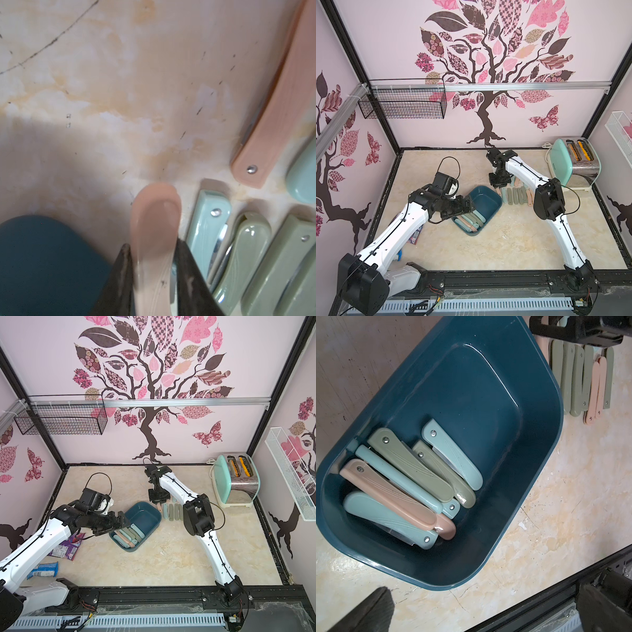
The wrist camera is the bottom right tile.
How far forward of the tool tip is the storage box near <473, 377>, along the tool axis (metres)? 0.202 metres
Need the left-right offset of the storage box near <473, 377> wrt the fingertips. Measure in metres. Left: 0.010 metres
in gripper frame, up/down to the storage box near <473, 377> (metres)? Up: 0.091 metres
